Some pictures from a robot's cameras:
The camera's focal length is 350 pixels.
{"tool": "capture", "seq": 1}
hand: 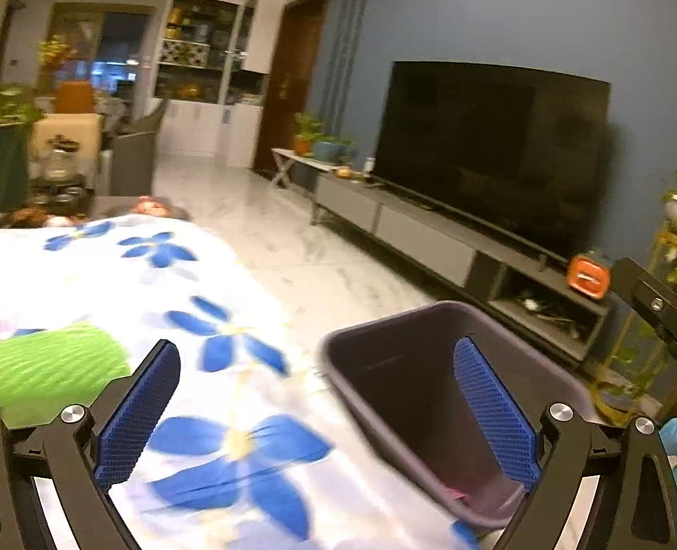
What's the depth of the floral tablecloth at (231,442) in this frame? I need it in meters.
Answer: 0.171
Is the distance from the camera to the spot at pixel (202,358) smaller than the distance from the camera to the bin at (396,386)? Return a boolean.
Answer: true
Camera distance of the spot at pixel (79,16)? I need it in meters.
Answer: 2.584
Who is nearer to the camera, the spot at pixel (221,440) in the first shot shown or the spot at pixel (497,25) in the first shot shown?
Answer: spot at pixel (221,440) in the first shot shown
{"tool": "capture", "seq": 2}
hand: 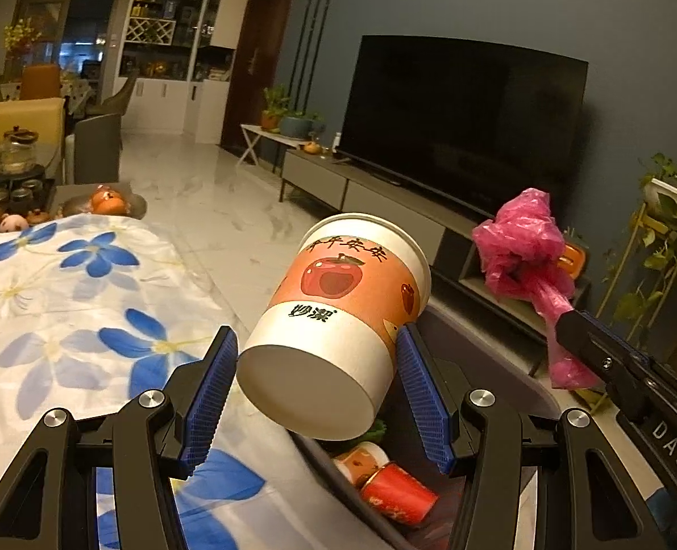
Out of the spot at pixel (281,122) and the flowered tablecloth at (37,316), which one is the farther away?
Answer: spot at pixel (281,122)
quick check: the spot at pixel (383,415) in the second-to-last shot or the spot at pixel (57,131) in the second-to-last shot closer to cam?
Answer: spot at pixel (383,415) in the second-to-last shot
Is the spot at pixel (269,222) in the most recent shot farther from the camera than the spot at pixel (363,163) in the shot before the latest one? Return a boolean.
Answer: false
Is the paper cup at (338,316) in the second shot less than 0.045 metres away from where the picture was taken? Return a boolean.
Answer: false
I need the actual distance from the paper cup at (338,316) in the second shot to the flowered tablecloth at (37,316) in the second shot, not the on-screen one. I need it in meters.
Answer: 0.258
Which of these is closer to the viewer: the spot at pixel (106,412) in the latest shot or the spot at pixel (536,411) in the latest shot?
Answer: spot at pixel (106,412) in the latest shot
